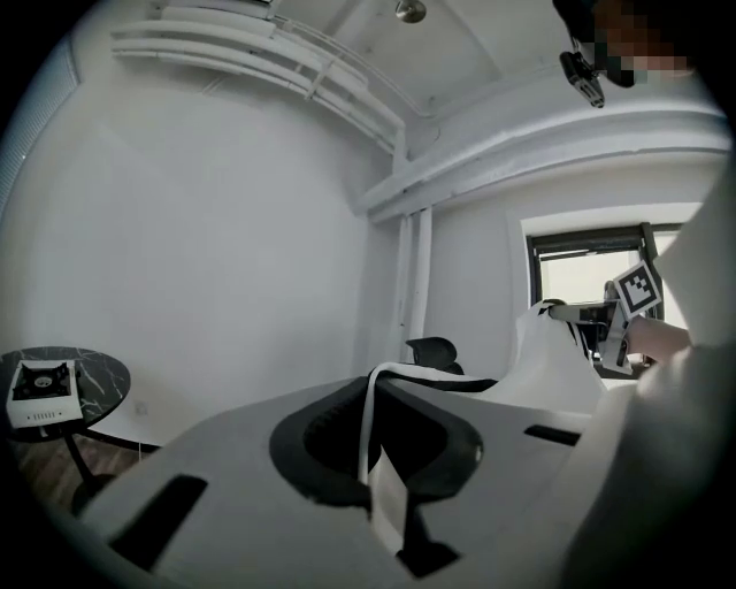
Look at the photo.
camera depth of the spot at pixel x=478, y=310:
1.013 metres
nearer the camera, the spot at pixel x=460, y=216 or the spot at pixel x=497, y=170:
the spot at pixel x=497, y=170
depth at the spot at pixel x=228, y=344:
0.867 metres
the spot at pixel x=460, y=216–the spot at pixel x=437, y=276 distance:
0.512 metres
the spot at pixel x=362, y=255 / the spot at pixel x=497, y=170 distance:
1.162 metres
